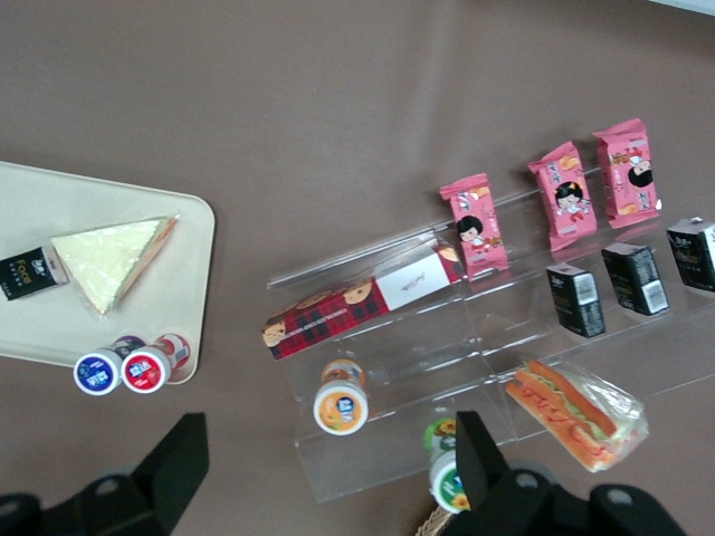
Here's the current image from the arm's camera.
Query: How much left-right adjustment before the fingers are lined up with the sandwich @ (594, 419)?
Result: right: 20.8 cm
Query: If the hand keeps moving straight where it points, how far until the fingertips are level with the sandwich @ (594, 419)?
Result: 20.1 cm
